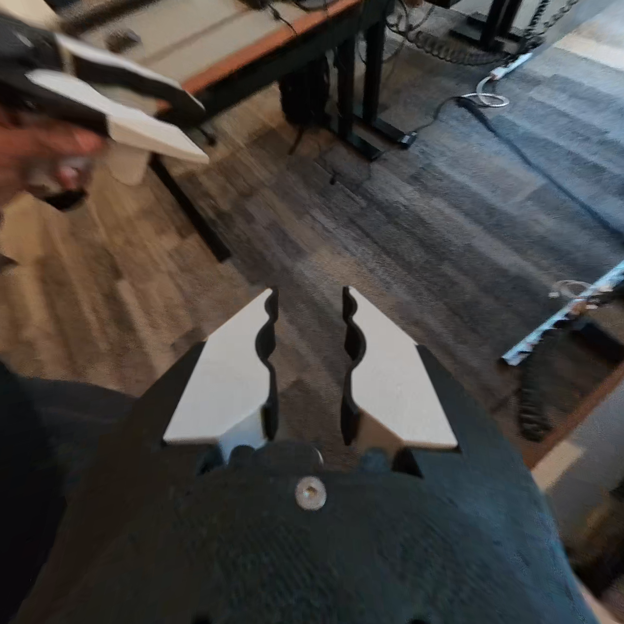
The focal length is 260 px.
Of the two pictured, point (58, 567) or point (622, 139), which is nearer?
point (58, 567)

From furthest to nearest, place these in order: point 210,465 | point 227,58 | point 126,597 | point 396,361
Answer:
point 227,58, point 396,361, point 210,465, point 126,597

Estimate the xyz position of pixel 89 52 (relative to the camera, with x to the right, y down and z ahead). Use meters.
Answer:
(-0.172, -0.201, 0.203)

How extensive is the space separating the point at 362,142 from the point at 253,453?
6.034 ft

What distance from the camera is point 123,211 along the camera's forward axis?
5.256 feet

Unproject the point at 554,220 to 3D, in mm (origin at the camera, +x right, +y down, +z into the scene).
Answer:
(1149, -431, 1238)

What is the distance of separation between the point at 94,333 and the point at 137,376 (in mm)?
357

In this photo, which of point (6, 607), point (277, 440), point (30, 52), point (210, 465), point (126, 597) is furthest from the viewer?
point (277, 440)

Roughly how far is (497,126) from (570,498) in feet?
6.304

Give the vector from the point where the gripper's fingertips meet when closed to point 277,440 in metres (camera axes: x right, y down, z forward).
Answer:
(-0.126, 0.476, 0.788)

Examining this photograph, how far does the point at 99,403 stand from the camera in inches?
9.42

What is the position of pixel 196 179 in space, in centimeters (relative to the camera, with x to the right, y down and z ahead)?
(-72.3, -83.1, 163.8)

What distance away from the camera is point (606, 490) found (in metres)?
0.306

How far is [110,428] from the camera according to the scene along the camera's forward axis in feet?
0.720

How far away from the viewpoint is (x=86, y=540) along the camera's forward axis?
47 millimetres

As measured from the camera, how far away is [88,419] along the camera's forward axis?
0.714ft

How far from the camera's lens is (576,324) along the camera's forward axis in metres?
1.026

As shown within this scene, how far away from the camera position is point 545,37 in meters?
1.751

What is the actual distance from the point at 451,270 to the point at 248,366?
4.342 ft

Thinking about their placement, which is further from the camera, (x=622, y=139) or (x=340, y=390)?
(x=622, y=139)

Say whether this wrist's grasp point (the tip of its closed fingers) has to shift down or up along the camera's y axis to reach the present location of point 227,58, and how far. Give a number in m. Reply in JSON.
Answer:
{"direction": "up", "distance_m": 0.660}

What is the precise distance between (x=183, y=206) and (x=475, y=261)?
1.409 metres

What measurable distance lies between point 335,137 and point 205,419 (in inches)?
76.32

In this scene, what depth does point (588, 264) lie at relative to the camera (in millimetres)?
1140

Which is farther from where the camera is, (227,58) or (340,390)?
(340,390)

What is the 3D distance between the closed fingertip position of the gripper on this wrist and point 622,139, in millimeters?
2209

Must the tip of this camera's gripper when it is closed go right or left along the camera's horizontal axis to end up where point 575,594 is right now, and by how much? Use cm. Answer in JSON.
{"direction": "right", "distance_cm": 4.2}
